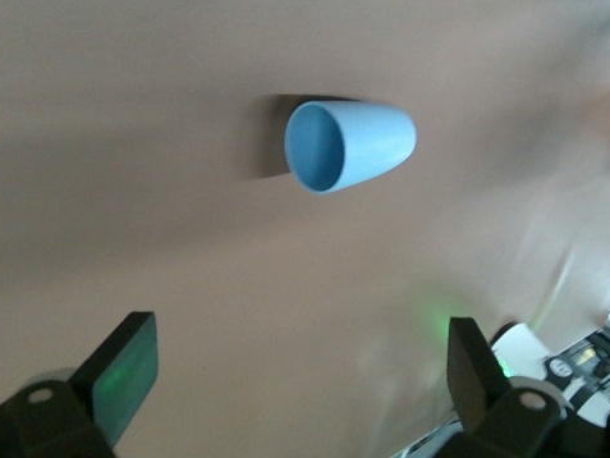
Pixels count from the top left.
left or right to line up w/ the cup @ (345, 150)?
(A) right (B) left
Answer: (A)
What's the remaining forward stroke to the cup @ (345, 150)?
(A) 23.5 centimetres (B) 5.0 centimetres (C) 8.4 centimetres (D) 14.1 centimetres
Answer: (A)
